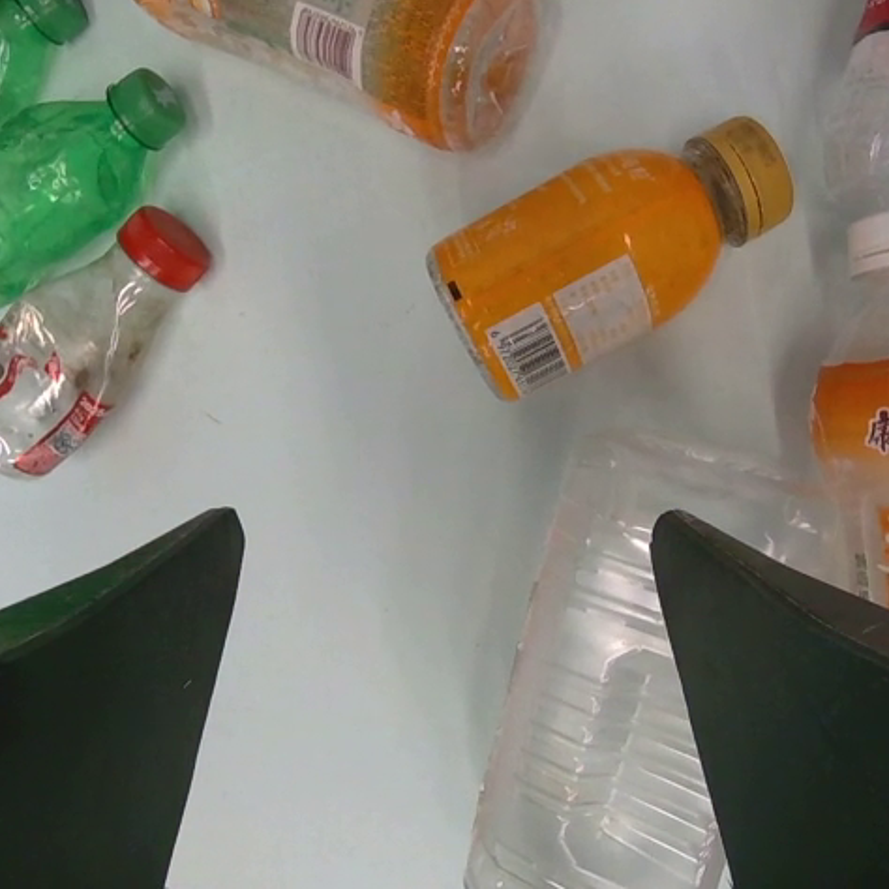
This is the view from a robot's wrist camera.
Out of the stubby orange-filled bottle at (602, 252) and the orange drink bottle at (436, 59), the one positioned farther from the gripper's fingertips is the orange drink bottle.
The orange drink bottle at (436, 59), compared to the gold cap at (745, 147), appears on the left side in the image.
